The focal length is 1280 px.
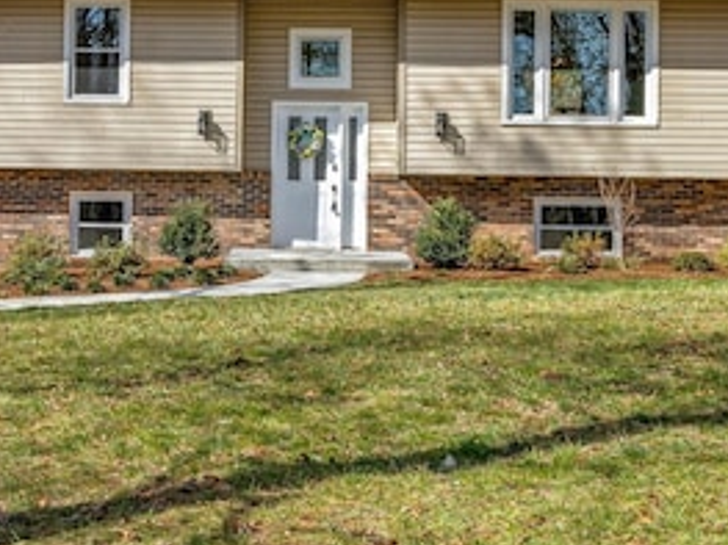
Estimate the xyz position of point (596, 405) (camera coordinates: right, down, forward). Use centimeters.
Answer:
(138, 79, 811)

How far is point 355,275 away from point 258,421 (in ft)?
26.0

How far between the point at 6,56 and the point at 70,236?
8.51ft

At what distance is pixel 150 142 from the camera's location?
16.9 meters

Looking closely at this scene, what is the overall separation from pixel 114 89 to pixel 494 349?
908 cm

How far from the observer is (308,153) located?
17.4 metres

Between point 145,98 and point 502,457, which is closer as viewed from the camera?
point 502,457

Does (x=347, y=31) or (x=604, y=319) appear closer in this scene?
(x=604, y=319)

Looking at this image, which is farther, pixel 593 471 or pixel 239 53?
pixel 239 53

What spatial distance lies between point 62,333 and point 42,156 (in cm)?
687

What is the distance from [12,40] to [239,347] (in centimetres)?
875

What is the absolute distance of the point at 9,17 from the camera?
16.8m

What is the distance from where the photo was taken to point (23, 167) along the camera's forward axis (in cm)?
1683

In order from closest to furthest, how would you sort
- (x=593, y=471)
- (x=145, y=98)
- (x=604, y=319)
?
1. (x=593, y=471)
2. (x=604, y=319)
3. (x=145, y=98)

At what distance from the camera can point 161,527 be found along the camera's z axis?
19.9ft

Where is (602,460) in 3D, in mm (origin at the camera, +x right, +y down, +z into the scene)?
(1216, 965, 6994)

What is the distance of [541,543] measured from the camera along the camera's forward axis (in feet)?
19.0

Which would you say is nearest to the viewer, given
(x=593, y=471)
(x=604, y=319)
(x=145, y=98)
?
(x=593, y=471)

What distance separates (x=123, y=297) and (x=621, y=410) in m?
7.29

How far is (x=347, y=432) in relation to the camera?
7.58 metres

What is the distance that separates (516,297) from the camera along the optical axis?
40.7 ft

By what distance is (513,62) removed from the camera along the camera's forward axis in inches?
676

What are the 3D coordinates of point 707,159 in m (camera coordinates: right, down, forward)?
(4.41, -1.50, 17.31)
